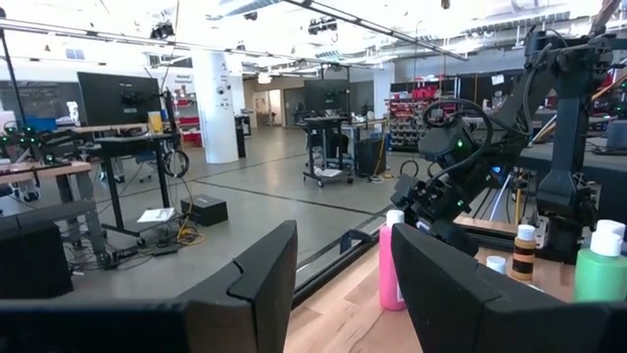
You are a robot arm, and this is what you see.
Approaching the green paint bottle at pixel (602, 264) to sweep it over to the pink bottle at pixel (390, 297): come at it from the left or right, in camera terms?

Right.

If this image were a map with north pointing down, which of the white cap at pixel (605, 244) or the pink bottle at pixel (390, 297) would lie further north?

The pink bottle.

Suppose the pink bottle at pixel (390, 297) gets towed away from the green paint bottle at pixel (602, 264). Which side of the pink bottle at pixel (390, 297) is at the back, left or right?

Right.

